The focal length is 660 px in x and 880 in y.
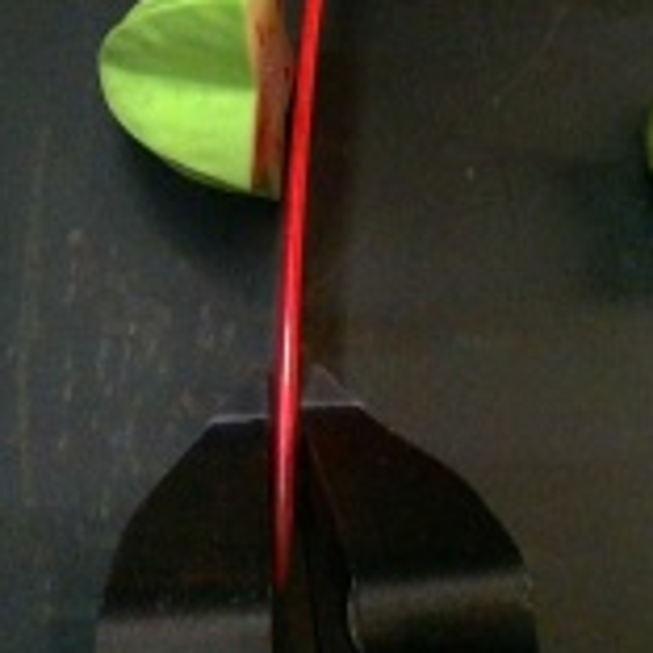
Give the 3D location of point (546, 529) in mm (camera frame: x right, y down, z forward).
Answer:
(53, 37, 165)

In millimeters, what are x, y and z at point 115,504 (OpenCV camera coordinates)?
(-50, 32, 152)

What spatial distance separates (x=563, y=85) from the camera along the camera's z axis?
0.624 feet

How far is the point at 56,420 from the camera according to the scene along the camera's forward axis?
154mm

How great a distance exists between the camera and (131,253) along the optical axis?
164 millimetres

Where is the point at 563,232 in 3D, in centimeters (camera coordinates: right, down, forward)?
(6.3, -1.9, 18.1)

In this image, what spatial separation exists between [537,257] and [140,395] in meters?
0.106

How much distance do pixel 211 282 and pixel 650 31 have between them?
0.456 ft

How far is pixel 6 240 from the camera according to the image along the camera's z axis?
0.161 metres

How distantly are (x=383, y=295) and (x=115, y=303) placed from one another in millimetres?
68

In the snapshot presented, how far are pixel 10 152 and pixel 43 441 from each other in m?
0.059

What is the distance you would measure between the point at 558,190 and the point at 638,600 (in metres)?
0.080

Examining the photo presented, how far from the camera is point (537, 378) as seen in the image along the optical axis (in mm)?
172

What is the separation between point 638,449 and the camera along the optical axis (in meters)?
0.172

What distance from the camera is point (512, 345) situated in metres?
0.173

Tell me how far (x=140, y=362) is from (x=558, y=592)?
0.357 feet

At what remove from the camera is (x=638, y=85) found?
19.3 centimetres

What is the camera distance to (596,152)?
187 millimetres

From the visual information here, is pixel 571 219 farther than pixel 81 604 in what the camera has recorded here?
Yes
